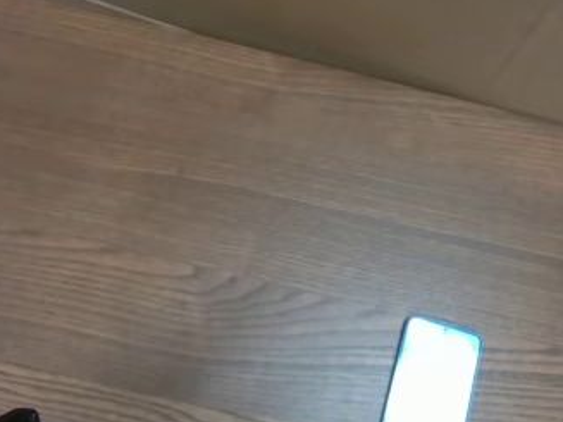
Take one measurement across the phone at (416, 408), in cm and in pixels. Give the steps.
Real size ≈ 7.6 cm
Edges: (386, 402), (467, 419)
Size in pixels = √((467 − 386)² + (419 − 402)²) = 83 px
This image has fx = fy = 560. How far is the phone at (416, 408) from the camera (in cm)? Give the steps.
Distance = focal length × real size ÷ size in pixels = 560 × 7.6 ÷ 83 = 51.3 cm
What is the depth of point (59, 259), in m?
0.515
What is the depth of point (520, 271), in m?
0.571
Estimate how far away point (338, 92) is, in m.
0.608
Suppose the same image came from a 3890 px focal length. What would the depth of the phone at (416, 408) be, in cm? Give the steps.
Distance = focal length × real size ÷ size in pixels = 3890 × 7.6 ÷ 83 = 356.2 cm
